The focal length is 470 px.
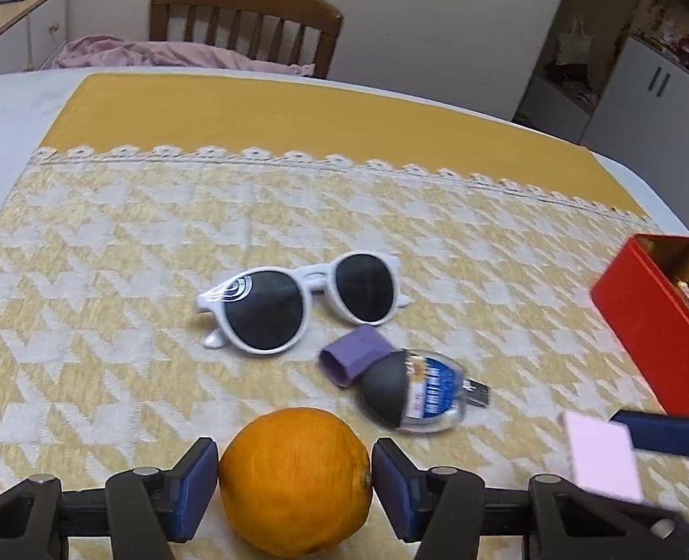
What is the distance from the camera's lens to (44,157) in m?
0.312

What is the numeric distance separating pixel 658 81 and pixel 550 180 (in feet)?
7.267

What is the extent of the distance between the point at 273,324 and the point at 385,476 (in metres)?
0.121

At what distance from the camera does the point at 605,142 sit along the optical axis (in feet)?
7.688

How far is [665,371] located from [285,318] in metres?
0.276

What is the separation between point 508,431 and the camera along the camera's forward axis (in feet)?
0.780

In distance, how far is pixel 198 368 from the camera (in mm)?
218

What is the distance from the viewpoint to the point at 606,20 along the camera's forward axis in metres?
2.419

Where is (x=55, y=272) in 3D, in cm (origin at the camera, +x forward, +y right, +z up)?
(23.6, -16.4, 0.8)

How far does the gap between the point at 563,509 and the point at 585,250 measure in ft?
1.255

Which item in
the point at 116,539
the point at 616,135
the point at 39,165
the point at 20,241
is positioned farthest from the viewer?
the point at 616,135

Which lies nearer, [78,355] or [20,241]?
[78,355]

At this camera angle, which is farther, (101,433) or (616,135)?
(616,135)

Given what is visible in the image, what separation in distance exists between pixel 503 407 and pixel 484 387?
0.63 inches

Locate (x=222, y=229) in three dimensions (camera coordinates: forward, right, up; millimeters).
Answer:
(293, -76, 33)

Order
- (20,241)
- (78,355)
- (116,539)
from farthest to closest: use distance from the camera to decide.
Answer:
1. (20,241)
2. (78,355)
3. (116,539)

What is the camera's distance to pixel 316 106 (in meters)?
0.469

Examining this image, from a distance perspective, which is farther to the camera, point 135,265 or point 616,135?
point 616,135

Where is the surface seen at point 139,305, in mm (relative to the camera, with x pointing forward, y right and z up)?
(235, -108, -12)

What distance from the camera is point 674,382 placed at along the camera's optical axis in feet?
0.917

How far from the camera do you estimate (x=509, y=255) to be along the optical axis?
36.1 cm

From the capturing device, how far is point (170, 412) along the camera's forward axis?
7.75 inches

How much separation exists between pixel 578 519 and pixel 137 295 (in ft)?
0.754
